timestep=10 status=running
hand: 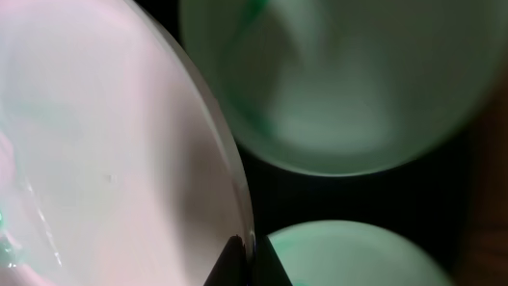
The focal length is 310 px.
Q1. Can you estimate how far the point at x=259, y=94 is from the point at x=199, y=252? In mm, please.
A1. Around 116 mm

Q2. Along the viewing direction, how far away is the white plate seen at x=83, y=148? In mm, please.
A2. Around 102 mm

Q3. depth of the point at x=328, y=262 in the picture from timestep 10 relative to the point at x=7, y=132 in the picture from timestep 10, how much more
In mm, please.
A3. Around 105 mm

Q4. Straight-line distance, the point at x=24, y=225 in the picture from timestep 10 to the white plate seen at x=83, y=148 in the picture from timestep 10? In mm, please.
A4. Around 49 mm

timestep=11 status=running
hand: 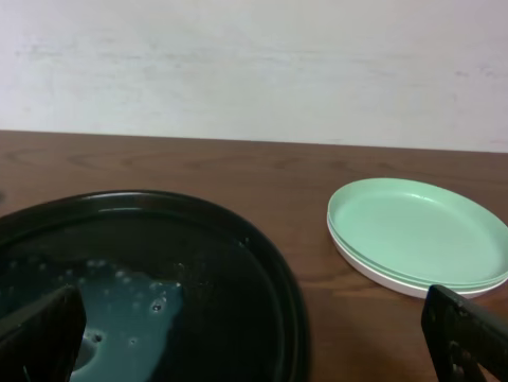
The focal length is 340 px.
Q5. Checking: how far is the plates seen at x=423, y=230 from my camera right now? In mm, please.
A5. Around 392 mm

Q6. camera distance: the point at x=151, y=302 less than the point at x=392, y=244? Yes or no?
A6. Yes

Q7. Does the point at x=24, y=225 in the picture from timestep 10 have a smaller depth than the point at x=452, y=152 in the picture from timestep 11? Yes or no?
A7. Yes

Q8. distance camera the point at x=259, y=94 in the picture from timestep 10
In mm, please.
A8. Around 193 mm

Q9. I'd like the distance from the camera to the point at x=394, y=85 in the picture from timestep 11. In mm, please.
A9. Around 565 mm

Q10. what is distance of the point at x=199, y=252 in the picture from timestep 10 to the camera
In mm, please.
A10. Around 98 mm

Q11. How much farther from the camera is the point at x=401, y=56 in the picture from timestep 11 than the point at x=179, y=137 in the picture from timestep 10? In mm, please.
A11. 453 mm

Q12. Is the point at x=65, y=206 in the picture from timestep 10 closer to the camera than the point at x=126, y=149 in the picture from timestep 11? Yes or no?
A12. Yes

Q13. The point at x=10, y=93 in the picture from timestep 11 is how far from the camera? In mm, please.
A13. Around 600 mm

